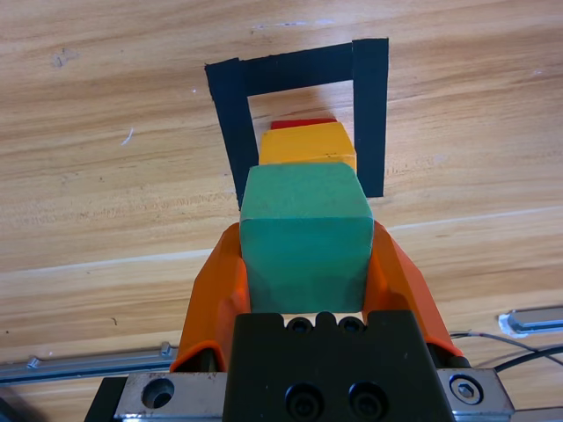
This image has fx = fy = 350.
Okay, the point at column 339, row 68 versus the point at column 346, row 152: which one's closer to the camera?
point at column 346, row 152
Please report the distance between the lens and the point at column 379, row 48. (Unit: millimeters)
190
Let me know whether the point at column 178, row 131 is farther from the camera than 310 millimetres.
Nope
Work out how far the point at column 420, row 141 is from the camera's viewpoint. (Unit: millimeters)
221
What's the distance from my viewpoint to the point at column 405, row 39? (Unit: millimeters)
188
camera to the point at column 158, row 349 distance pls
(Unit: millimeters)
335
